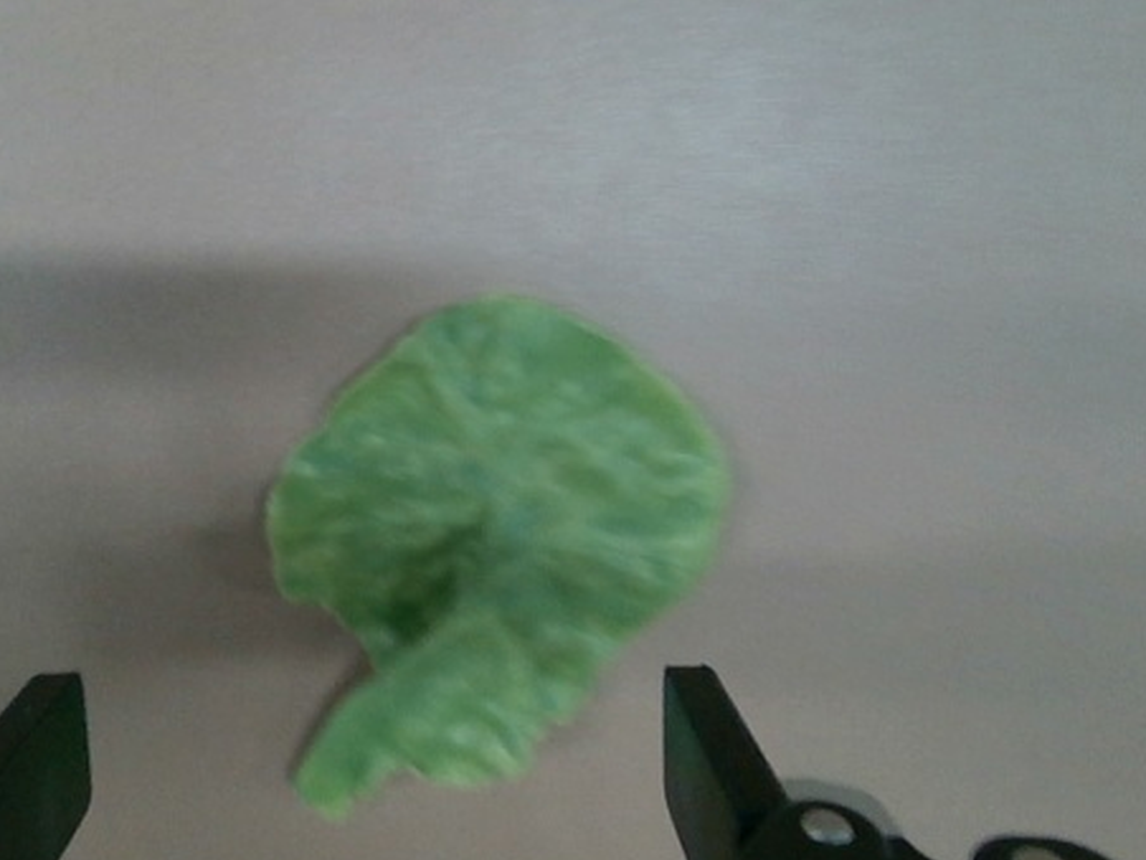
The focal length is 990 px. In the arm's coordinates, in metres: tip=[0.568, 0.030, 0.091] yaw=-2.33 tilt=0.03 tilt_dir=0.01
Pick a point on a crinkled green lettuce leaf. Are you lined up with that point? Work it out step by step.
Crinkled green lettuce leaf: pixel (505, 498)
Where the gripper would land: (402, 529)
Gap right in the image: about 0.026 m
Gap up in the image: about 0.008 m
Image right, in the arm's axes = (cos(yaw), sin(yaw)) = (cos(-2.33), sin(-2.33)) = (-0.688, -0.725)
Image up, in the arm's axes = (-sin(yaw), cos(yaw)) = (0.725, -0.688)
Move = gap right * image right + gap up * image up = 0.026 * (-0.688, -0.725) + 0.008 * (0.725, -0.688) = (-0.012, -0.024) m
Target = tip + move = (0.568, 0.030) + (-0.012, -0.024) = (0.556, 0.006) m
Length of the move = sqrt((-0.012)^2 + (-0.024)^2) = 0.027 m
Lined up (within 0.02 m)? 0.027 >= 0.02, so no
